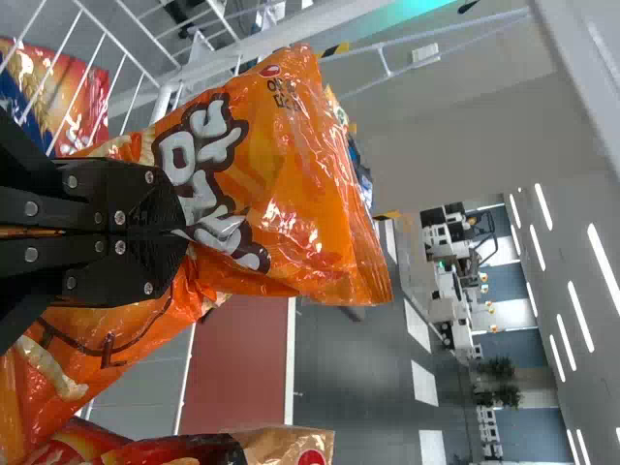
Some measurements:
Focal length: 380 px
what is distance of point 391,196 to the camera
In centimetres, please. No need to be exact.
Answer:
about 215 centimetres
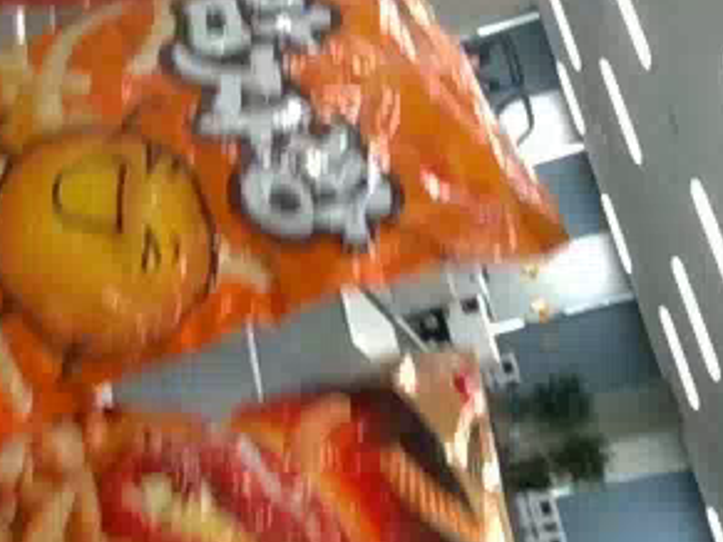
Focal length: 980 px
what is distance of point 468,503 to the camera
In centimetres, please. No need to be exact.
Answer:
about 35 centimetres
